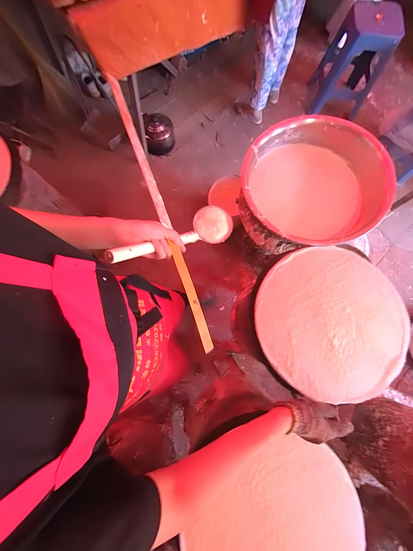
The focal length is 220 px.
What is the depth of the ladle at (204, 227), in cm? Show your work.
Opposite edges: (104, 252), (232, 227)
True size ≈ 26.6 cm
Size in pixels = sqrt((232 - 104)^2 + (252 - 227)^2) = 130 px
Distance = focal length * true size / size in pixels = 220 * 26.6 / 130 = 45.0 cm
